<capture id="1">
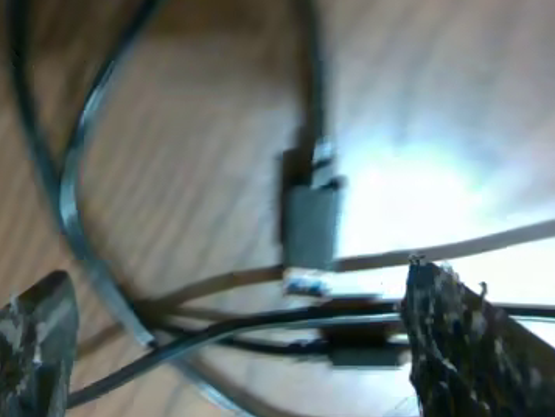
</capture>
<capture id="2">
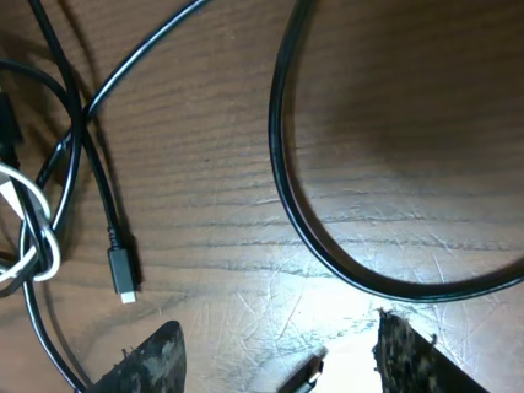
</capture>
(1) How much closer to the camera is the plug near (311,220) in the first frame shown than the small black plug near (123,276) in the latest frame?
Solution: 4.1 cm
